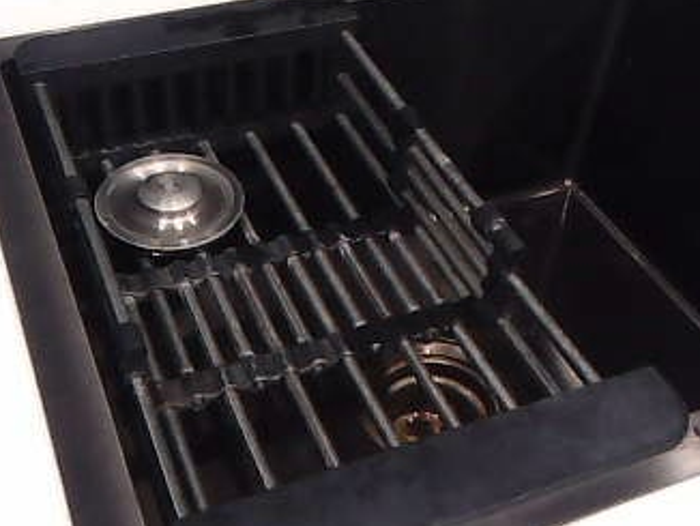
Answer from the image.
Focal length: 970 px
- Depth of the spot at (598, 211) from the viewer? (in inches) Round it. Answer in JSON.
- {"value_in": 32}
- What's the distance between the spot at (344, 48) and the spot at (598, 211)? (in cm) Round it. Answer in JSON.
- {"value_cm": 29}
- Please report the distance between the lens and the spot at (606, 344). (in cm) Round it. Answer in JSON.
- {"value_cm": 71}
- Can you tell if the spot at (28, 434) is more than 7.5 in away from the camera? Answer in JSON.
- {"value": true}
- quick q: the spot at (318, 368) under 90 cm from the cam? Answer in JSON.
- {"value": true}
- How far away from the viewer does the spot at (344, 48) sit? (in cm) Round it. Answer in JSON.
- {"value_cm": 62}
